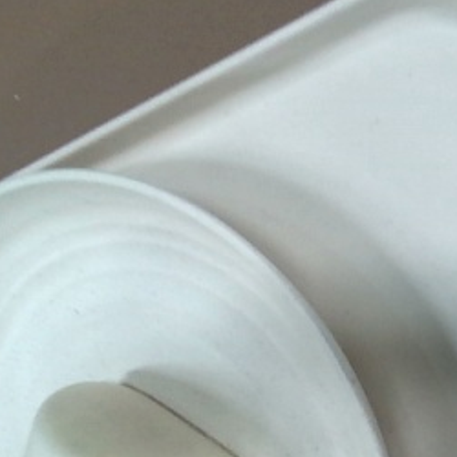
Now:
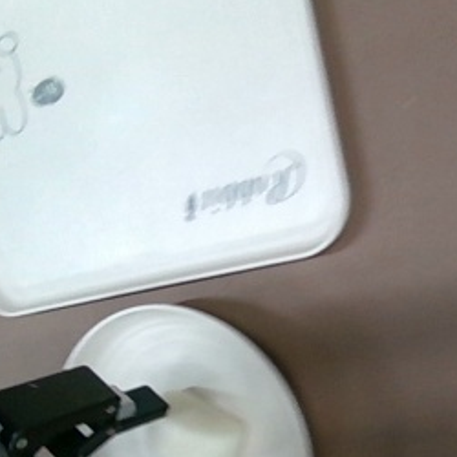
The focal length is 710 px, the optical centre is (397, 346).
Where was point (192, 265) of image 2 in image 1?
out of view
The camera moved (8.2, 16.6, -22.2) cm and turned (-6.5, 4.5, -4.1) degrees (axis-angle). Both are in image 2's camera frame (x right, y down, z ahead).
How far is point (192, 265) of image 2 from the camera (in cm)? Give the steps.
Match in image 1: out of view, so can't triangulate
Estimated depth ≈ 44.3 cm
